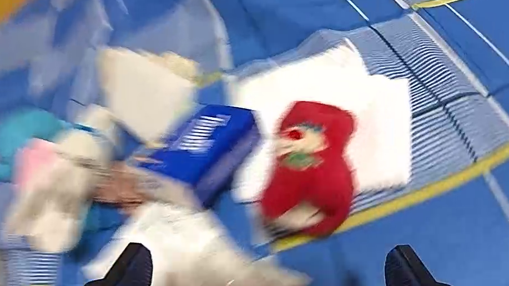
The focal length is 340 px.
What does the blue packet at 209,146 measure lengthwise, in centimetres?

Approximately 8.1 centimetres.

Figure out whether the blue packet at 209,146 or the red soft toy at 308,164 is nearer the camera.

That's the red soft toy.

